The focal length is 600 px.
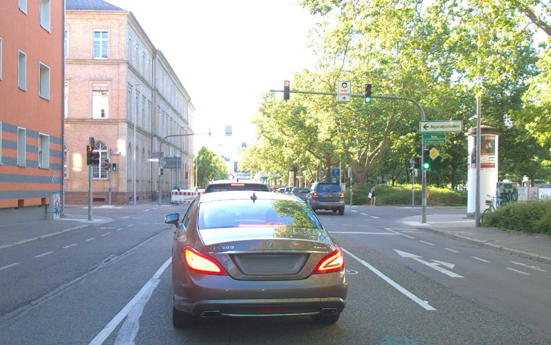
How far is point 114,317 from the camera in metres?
7.03

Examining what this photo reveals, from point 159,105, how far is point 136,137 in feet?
37.8

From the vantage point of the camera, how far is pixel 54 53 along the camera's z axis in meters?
25.8

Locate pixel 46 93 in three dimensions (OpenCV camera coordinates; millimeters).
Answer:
(-9786, -3207, 25237)

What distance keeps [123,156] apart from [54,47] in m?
18.5

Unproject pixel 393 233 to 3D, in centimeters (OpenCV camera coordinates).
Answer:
(410, 201, 2085)

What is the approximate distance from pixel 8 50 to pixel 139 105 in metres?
28.9

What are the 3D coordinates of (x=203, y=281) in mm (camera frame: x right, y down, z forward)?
(-675, 979, 5575)

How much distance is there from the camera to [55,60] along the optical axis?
85.1ft

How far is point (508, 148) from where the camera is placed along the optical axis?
49.9 metres

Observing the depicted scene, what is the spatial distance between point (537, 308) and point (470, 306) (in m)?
0.89

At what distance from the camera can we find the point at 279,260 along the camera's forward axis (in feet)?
18.9

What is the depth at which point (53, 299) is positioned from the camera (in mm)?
8143

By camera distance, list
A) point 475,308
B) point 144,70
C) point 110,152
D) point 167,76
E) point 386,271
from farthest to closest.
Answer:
point 167,76
point 144,70
point 110,152
point 386,271
point 475,308

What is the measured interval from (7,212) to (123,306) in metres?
15.5

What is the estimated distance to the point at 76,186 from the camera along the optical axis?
43.7 metres

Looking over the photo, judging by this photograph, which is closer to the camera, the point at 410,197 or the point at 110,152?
the point at 110,152

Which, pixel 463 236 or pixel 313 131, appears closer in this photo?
pixel 463 236

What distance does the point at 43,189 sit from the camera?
24444mm

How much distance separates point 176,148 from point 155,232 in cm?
5352

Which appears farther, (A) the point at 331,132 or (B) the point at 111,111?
(A) the point at 331,132

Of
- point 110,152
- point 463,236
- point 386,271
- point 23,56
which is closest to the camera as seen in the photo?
point 386,271

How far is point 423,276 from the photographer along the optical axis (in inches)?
418
